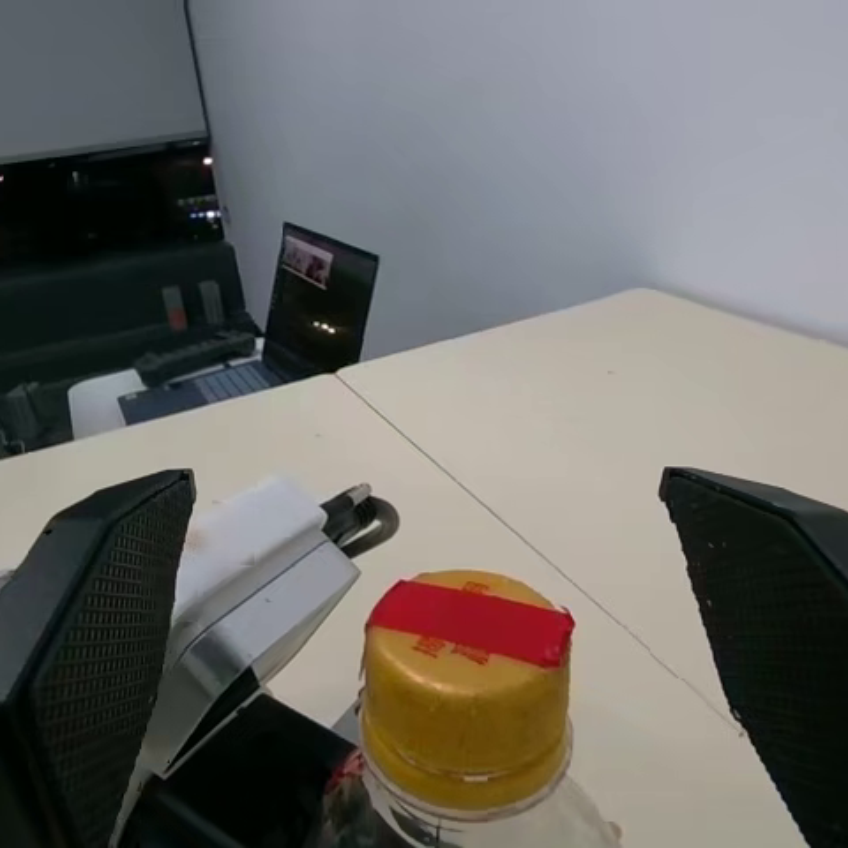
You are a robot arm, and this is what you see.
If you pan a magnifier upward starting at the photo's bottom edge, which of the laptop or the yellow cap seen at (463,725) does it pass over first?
The yellow cap
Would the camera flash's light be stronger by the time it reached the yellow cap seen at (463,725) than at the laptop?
Yes
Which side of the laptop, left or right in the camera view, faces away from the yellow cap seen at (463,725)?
Left
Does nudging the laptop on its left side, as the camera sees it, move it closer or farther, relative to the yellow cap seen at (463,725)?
Closer
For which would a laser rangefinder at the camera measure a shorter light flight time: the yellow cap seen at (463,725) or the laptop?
The yellow cap
